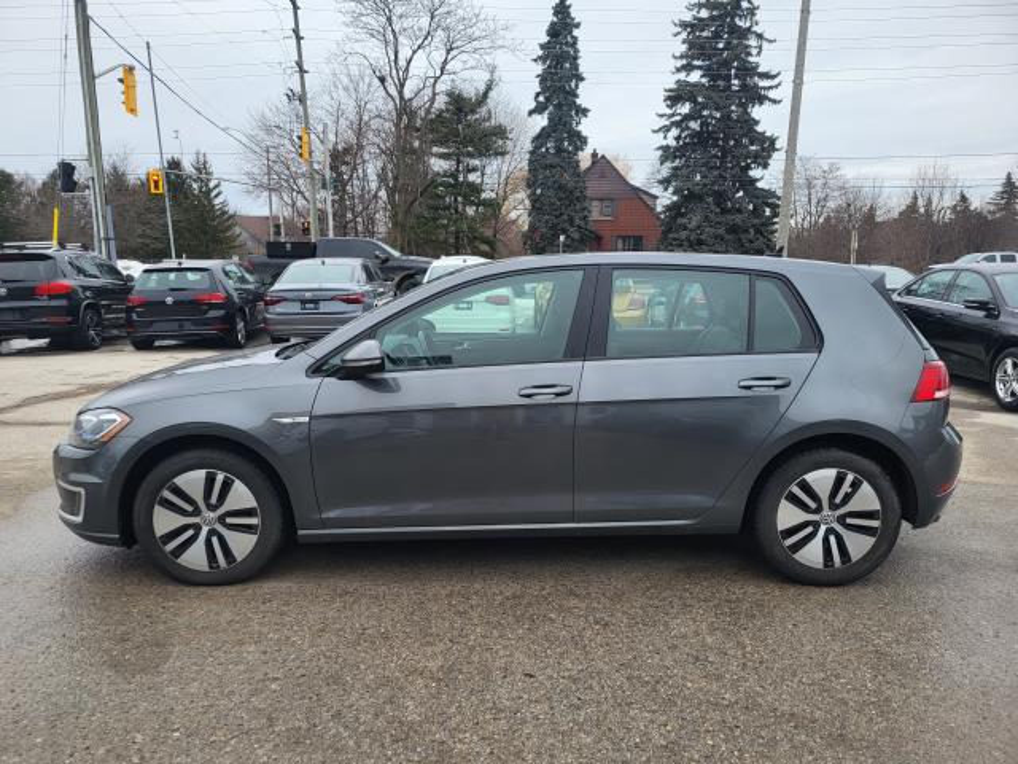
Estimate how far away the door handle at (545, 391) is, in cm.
317.6
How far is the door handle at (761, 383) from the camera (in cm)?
317.7
